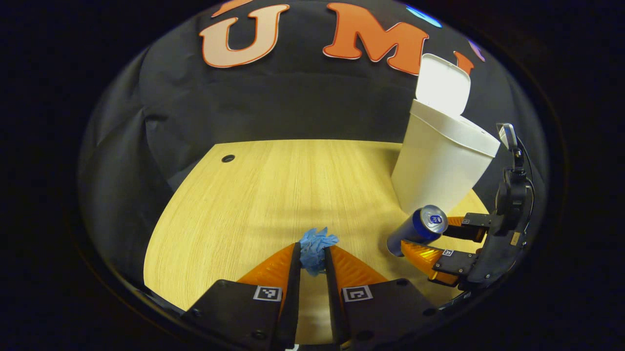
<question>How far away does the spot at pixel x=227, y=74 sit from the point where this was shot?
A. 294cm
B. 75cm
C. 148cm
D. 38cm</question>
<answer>D</answer>
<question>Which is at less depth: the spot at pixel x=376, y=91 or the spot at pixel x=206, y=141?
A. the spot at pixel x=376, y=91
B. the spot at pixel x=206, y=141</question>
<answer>A</answer>
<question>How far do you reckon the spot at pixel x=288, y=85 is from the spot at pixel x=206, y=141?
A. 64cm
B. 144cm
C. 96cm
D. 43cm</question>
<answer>D</answer>
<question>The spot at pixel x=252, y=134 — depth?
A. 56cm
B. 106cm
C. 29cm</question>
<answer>A</answer>
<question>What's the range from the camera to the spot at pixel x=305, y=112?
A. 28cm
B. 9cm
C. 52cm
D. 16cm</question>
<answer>C</answer>
